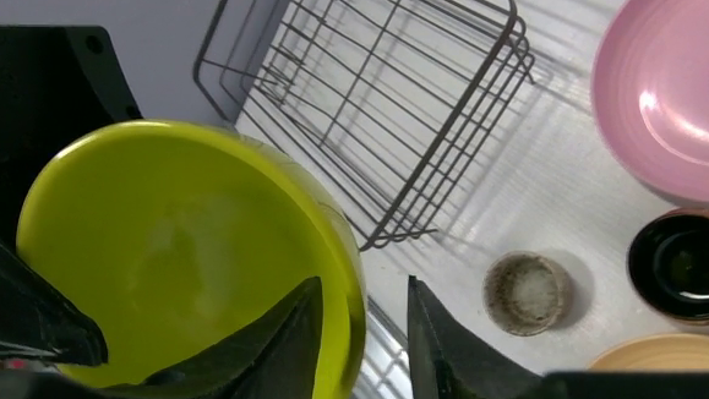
**In an unaltered print of this photo, which half, left or right, should you tell a friend to check for the part of the pink plate at (677, 83)?**
right

**If I add a logo on one half, which half makes it overlap the part of the pink plate at (677, 83), left or right?**
right

